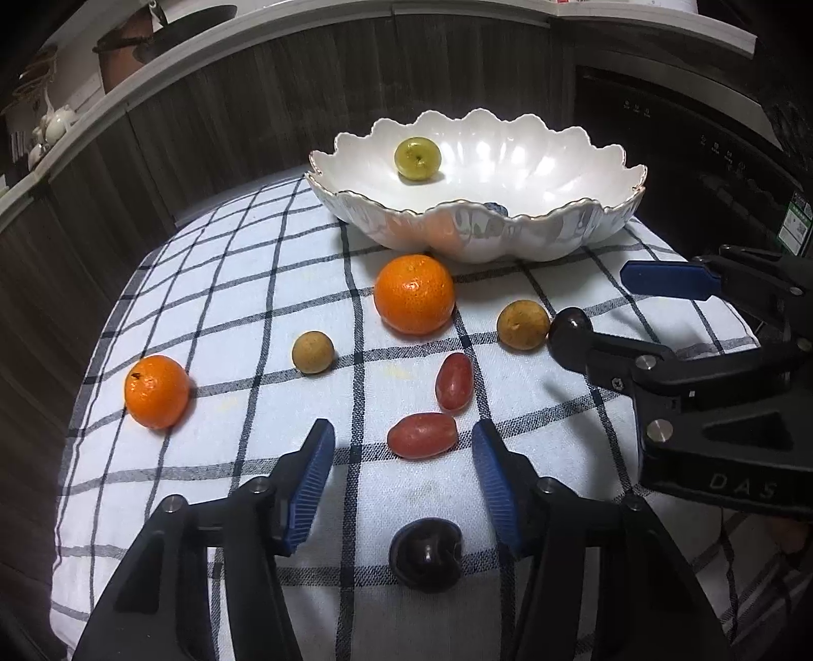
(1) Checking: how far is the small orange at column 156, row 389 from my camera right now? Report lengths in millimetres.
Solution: Approximately 134 mm
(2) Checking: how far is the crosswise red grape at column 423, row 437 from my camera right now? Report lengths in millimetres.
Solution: Approximately 123 mm
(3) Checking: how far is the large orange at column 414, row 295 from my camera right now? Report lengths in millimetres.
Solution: Approximately 154 mm
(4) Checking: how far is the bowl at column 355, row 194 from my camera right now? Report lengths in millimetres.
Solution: Approximately 150 mm
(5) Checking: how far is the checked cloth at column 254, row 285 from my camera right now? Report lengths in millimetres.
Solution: Approximately 224 mm
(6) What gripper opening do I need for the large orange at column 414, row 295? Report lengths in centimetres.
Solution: Approximately 4.3 cm
